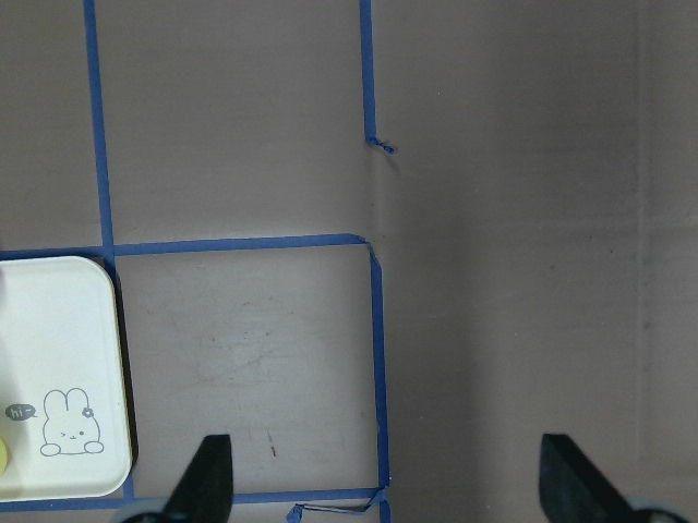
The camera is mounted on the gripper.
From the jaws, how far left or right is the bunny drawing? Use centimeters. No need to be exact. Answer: Roughly 28 cm left.
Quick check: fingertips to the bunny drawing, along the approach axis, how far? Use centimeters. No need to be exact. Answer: 29 cm more.
